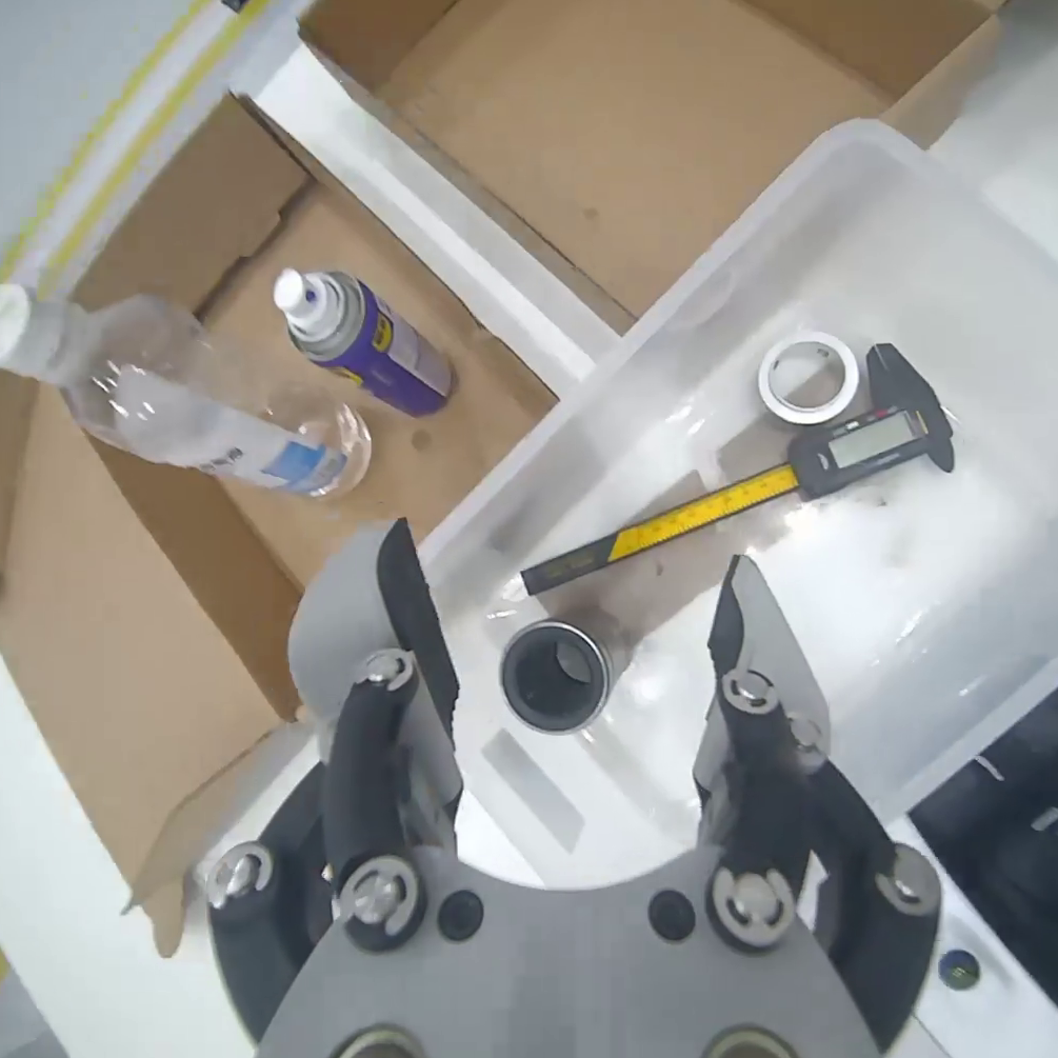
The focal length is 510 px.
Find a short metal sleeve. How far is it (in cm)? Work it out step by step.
Position in the image: (558, 678)
Opposite edges: (508, 645), (601, 709)
Apparent size = √((601 - 508)² + (709 - 645)²) = 113 px
True size ≈ 4.9 cm
Depth = focal length × true size / apparent size = 510 × 4.9 / 113 = 22.1 cm
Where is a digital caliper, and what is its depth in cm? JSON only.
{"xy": [744, 492], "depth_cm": 26.6}
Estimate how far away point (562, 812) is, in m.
0.234
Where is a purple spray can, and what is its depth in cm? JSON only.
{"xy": [367, 344], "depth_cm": 23.5}
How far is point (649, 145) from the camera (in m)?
0.292
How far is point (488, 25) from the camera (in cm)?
31.9
